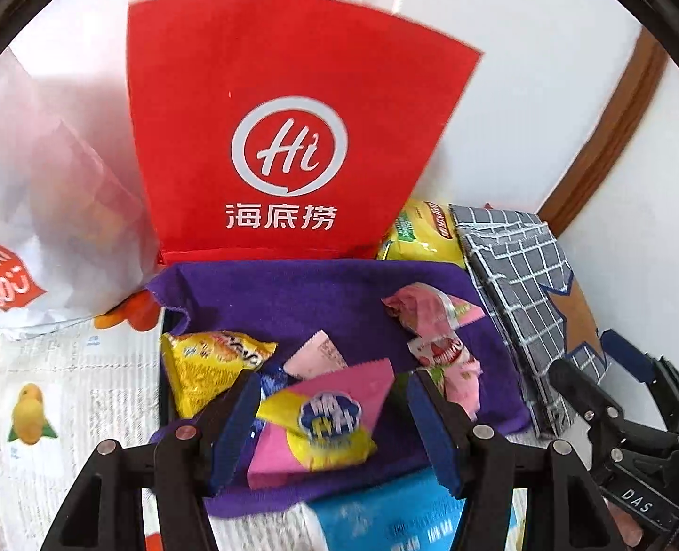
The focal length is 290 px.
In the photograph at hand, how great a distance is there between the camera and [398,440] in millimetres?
219

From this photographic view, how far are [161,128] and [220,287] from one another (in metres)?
0.161

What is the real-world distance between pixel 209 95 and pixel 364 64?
0.098 metres

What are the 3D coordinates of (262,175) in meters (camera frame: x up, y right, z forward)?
(0.076, -0.057, 0.204)

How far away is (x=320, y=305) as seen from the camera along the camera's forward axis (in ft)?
0.958

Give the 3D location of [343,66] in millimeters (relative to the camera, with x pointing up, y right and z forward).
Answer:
(133, 3, 148)

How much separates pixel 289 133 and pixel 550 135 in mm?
462

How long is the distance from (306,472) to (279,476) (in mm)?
19

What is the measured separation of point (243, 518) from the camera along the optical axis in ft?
0.499

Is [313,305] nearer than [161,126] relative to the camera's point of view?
No

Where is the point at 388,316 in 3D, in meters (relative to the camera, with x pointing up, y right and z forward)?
(-0.043, 0.052, 0.302)

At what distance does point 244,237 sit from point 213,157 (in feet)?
0.282

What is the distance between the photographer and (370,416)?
0.540 feet

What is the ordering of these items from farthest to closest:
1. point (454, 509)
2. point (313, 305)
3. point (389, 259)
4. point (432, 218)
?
point (432, 218), point (389, 259), point (313, 305), point (454, 509)

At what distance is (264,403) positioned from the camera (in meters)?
0.174

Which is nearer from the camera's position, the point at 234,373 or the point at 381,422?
the point at 234,373

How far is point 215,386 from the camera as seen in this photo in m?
0.182

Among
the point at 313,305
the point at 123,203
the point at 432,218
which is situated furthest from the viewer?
the point at 432,218

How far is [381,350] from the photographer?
0.909ft

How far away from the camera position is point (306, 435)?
0.154 meters

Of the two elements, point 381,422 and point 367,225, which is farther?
point 367,225

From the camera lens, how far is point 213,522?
14.3 cm

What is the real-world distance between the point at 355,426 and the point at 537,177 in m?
0.549
